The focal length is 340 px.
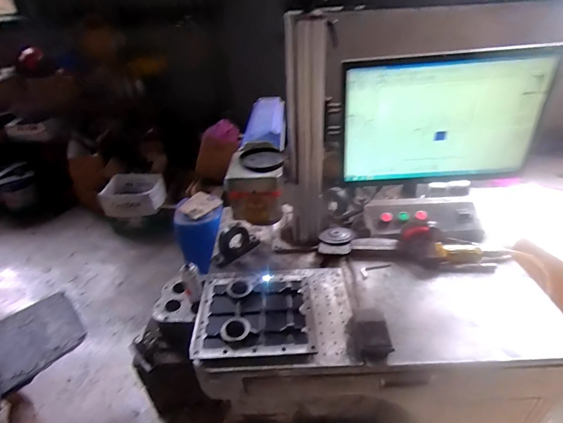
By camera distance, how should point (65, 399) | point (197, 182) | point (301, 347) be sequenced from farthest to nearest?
1. point (197, 182)
2. point (65, 399)
3. point (301, 347)

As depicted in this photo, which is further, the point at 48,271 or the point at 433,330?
the point at 48,271

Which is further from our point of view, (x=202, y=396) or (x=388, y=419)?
(x=202, y=396)

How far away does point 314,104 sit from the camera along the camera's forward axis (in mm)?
755

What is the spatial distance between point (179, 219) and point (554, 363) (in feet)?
4.608

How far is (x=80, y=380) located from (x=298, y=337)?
3.944ft

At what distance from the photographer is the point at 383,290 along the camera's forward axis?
0.810m

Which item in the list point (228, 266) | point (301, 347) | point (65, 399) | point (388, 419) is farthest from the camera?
point (65, 399)

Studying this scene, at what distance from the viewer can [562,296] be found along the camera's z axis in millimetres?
1459

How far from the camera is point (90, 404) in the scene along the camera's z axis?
4.335 ft

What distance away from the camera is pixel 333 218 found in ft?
3.295

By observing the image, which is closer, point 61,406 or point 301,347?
point 301,347

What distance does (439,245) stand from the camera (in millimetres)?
846

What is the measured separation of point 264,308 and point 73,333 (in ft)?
2.373

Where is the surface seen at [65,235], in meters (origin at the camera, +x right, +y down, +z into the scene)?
(-1.292, 0.141, 2.013)

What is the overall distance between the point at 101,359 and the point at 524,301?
155.7 centimetres

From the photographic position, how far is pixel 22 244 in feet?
6.479

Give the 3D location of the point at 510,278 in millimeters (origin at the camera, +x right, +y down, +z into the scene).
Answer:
(547, 161, 804)

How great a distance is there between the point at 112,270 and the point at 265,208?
1540mm

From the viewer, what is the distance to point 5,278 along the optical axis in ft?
5.695

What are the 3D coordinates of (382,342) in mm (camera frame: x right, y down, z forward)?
(195, 252, 650)

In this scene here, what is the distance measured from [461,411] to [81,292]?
1724 millimetres

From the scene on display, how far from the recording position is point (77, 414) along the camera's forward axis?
1295mm
